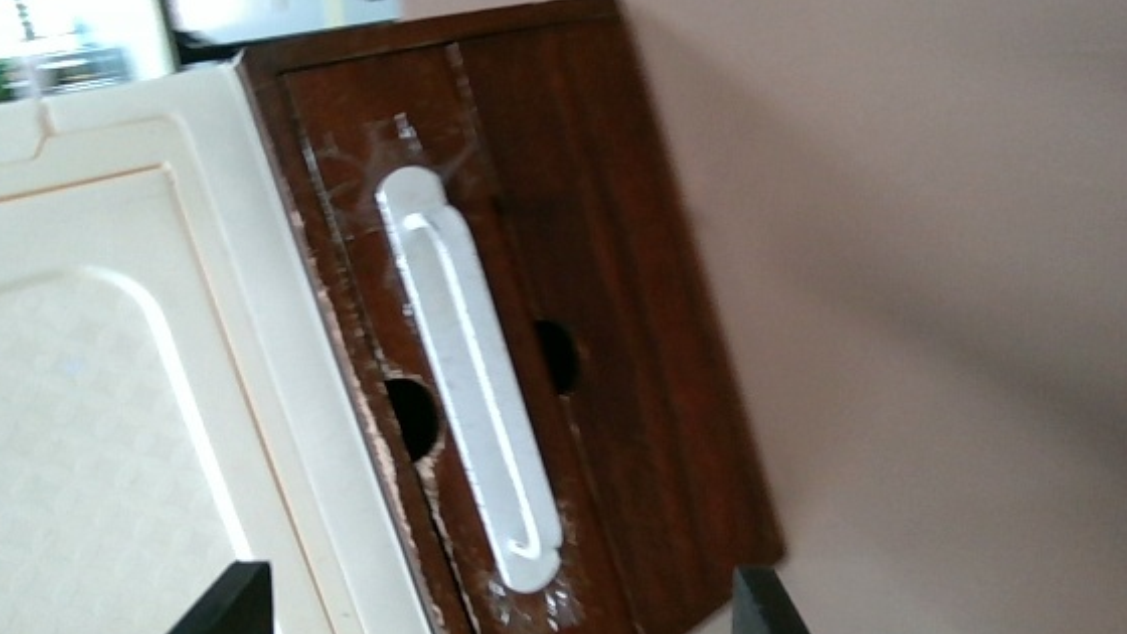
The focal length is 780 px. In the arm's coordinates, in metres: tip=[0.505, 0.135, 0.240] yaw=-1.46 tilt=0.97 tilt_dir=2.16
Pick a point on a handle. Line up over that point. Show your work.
Handle: pixel (431, 238)
Going straight down, the gripper lands at: (1041, 201)
Error right in the image: about -0.187 m
Error up in the image: about -0.040 m
Image right, in the arm's axes = (cos(yaw), sin(yaw)) = (cos(-1.46), sin(-1.46)) = (0.111, -0.994)
Image up, in the arm's axes = (-sin(yaw), cos(yaw)) = (0.994, 0.111)
Move = error right * image right + error up * image up = -0.187 * (0.111, -0.994) + (-0.040) * (0.994, 0.111) = (-0.061, 0.181) m
Target = tip + move = (0.505, 0.135) + (-0.061, 0.181) = (0.444, 0.316) m
Length of the move = sqrt((-0.061)^2 + 0.181^2) = 0.191 m
Lined up to begin with (within 0.02 m)? 0.191 >= 0.02, so no
